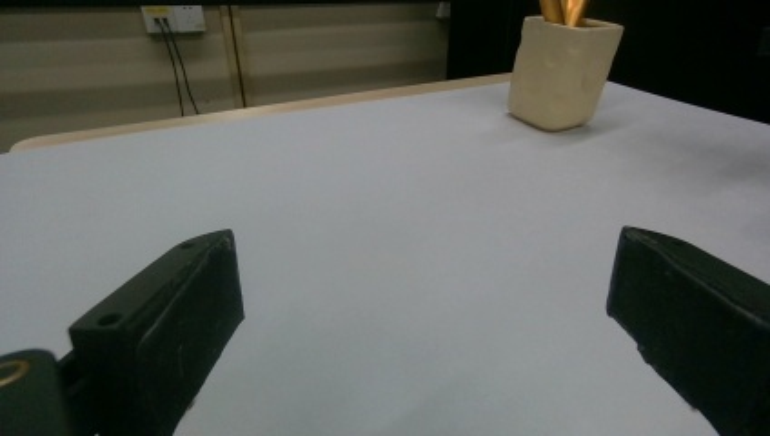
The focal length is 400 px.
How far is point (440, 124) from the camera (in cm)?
45.1
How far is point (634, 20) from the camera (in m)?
0.933
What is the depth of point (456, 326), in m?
0.210
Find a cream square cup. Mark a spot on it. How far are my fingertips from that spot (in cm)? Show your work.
Where the fingertips would meet: pixel (419, 244), depth ≈ 11.4 cm
Cream square cup: pixel (565, 75), depth ≈ 40.4 cm
Forward = object depth - fingertip depth = 40.4 - 11.4 = 29.0 cm
Right of the fingertips ≈ 17.6 cm
Down from the fingertips ≈ -15.5 cm
Distance = sqrt(forward^2 + right^2 + down^2) = sqrt(29.0^2 + 17.6^2 + (-15.5)^2) = 37.3 cm
